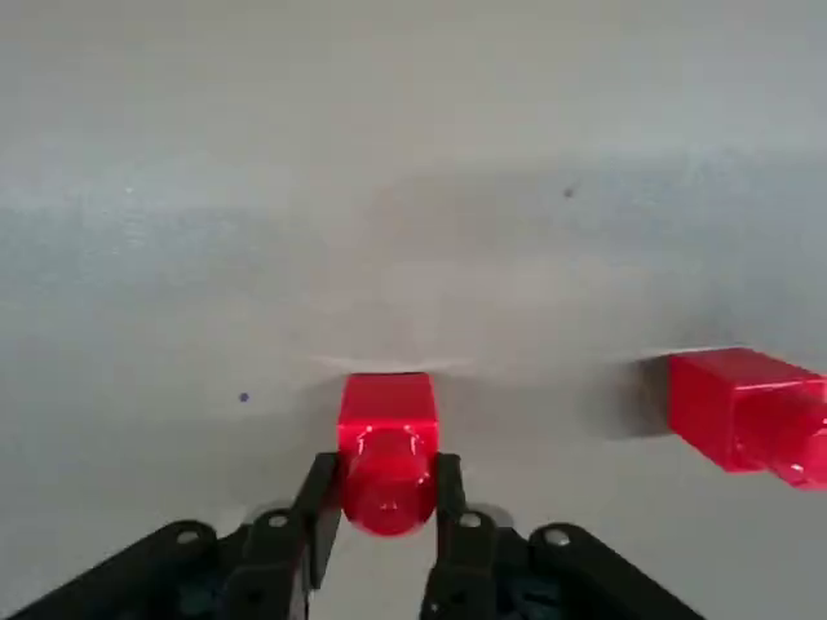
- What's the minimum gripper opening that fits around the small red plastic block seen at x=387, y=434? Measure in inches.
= 1.1
